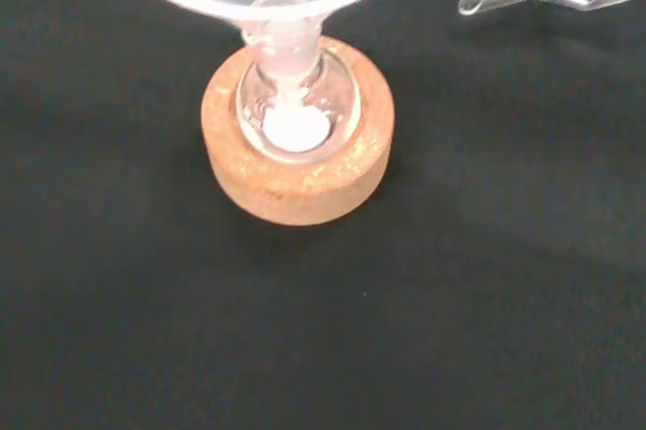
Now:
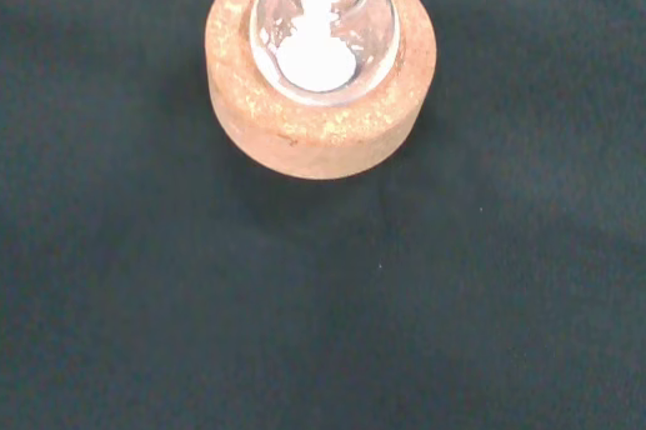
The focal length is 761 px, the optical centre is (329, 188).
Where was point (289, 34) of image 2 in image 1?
[270, 108]
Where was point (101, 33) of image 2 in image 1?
[114, 120]
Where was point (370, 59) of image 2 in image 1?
[339, 121]
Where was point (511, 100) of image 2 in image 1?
[467, 143]
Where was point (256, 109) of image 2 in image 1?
[247, 172]
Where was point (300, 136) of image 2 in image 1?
[284, 191]
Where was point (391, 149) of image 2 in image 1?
[366, 194]
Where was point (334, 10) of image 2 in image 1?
[303, 85]
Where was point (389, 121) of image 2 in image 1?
[357, 171]
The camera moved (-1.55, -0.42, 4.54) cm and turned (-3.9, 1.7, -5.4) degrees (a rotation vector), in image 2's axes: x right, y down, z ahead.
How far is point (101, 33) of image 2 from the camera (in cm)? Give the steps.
Match in image 1: (114, 120)
Lens distortion: small
Corrected for the turn = (114, 120) rotated by (3.9, -1.7, 5.4) degrees = (97, 45)
Shift in y = 45 - 33 = 12 px
Pixels from centre = 45 - 188 = -143 px
Depth = (focal length × move down - pixels from centre × move ahead) / shift = (761 × (-0.42) - (-143) × 4.54) / 12 = (-319.62 - (-649.22)) / 12 = 329.6 / 12 = 27.5 cm
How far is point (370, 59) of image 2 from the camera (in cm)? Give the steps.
Match in image 1: (339, 121)
Lens distortion: small
Corrected for the turn = (339, 121) rotated by (3.9, -1.7, 5.4) degrees = (325, 69)
Shift in x = 325 - 370 = -45 px
Pixels from centre = 325 - 329 = -4 px
Depth = (focal length × move right - pixels from centre × move ahead) / shift = (761 × (-1.55) - (-4) × 4.54) / (-45) = (-1179.55 - (-18.16)) / (-45) = -1161.39 / (-45) = 25.8 cm
